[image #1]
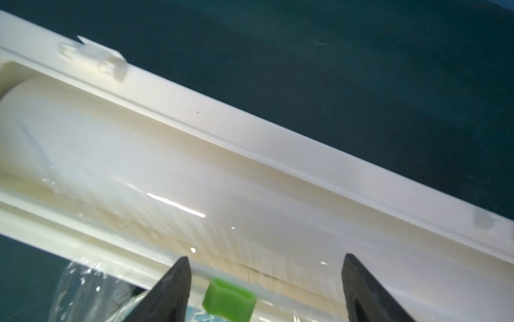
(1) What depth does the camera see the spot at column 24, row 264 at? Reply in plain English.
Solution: Roughly 176mm from the viewpoint.
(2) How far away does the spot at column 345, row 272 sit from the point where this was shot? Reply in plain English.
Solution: 93mm or so.
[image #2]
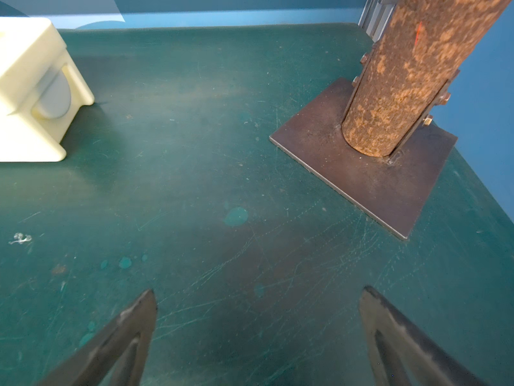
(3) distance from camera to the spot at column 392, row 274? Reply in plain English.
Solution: Around 171mm.
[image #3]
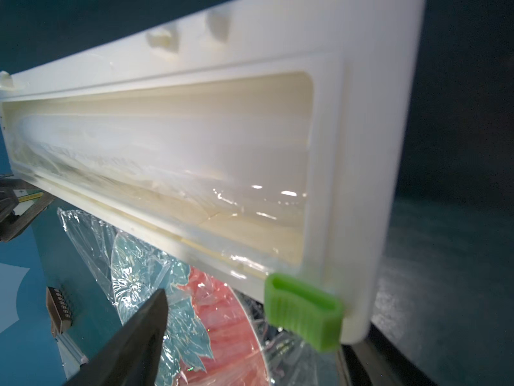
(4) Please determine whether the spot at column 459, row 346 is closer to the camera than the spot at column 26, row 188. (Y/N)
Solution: Y
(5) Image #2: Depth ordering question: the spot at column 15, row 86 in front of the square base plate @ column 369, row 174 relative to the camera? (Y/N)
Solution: Y
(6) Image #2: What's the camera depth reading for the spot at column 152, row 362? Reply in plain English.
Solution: Approximately 133mm.
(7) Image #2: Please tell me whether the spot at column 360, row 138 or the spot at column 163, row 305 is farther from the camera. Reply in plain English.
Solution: The spot at column 360, row 138 lies farther out.
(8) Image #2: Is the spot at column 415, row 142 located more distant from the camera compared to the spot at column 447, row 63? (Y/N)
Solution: Y
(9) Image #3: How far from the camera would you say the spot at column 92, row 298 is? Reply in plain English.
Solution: I'd say 400mm.
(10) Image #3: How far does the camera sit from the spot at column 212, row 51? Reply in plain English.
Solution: 58mm from the camera.
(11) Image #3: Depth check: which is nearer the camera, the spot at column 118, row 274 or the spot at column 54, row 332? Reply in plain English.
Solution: The spot at column 118, row 274 sits closer.
